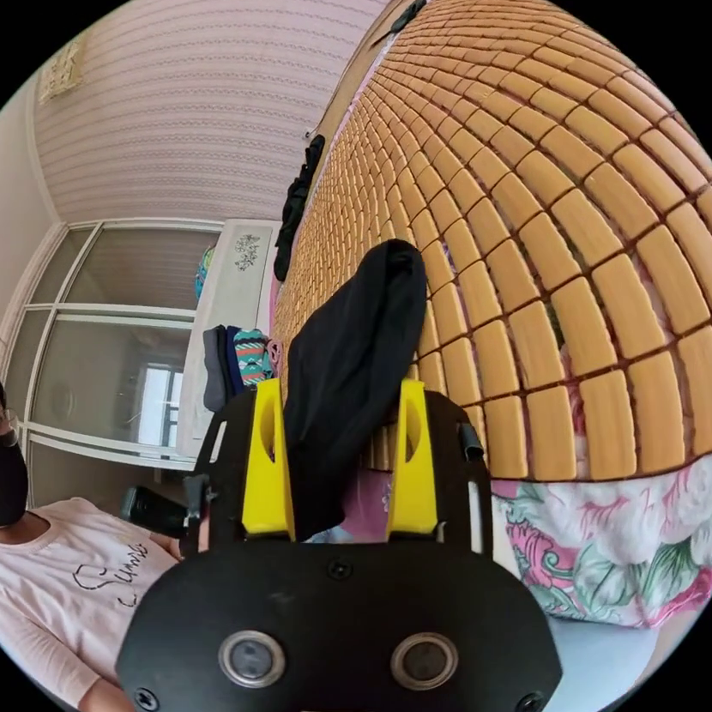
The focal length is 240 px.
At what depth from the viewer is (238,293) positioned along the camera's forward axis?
4.452 feet

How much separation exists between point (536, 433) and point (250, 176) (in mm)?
1900

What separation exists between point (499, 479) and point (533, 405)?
36 mm

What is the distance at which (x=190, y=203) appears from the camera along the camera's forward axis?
1.34 meters

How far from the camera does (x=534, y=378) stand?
3.19 inches

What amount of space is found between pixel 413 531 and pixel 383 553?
0.048 feet

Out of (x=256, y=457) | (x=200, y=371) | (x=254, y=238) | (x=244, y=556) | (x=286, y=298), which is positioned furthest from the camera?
(x=254, y=238)

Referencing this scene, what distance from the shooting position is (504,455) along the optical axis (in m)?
0.09

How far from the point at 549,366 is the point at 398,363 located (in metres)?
0.09

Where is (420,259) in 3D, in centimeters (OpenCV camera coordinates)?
(4.4, -6.5, 15.2)

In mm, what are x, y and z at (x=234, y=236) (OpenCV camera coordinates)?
(-855, -880, 1484)

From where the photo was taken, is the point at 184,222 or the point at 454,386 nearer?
the point at 454,386

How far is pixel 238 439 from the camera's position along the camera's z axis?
76 mm

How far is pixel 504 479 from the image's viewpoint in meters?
0.08

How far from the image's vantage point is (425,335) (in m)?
0.15

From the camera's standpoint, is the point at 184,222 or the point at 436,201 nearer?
the point at 436,201

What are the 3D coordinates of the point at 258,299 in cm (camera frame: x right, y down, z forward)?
(-59.6, -35.5, 138.7)

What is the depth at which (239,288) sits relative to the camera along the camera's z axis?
4.490 feet

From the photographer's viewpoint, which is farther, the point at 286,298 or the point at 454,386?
the point at 286,298

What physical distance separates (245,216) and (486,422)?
2.04 meters

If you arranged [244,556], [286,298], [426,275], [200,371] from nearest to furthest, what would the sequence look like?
[244,556] → [426,275] → [286,298] → [200,371]

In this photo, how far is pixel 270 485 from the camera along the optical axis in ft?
0.21

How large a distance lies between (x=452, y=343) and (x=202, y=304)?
1533 millimetres
